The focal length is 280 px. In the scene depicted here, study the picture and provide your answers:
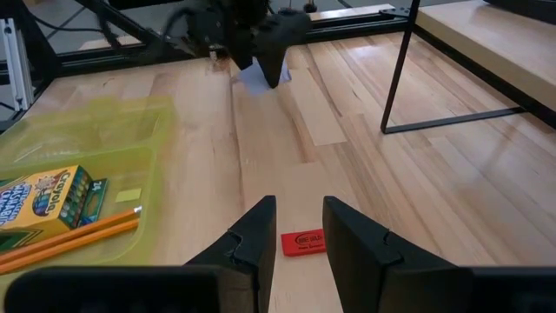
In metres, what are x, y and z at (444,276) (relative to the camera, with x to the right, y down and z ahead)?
(0.026, 0.018, 0.044)

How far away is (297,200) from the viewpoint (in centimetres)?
29.4

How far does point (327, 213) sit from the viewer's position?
99 mm

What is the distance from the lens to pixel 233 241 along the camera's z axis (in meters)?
0.07

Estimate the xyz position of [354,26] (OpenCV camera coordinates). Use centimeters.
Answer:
(16.3, -27.7, 59.0)

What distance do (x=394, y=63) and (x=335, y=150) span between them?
0.26m

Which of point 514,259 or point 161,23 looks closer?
point 514,259

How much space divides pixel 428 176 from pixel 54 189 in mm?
389

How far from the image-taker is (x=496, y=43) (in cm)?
20.2

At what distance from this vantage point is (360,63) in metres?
0.50

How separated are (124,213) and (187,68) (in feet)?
1.11

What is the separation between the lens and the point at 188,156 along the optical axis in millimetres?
353

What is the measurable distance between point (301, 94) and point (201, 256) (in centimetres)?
40.1

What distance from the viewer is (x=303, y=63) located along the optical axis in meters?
0.51

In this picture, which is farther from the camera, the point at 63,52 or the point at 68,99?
the point at 63,52

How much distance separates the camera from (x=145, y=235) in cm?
24.5

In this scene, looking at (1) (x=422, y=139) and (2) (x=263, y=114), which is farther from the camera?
(2) (x=263, y=114)

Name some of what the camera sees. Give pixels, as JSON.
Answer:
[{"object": "pale block", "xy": [252, 80]}]
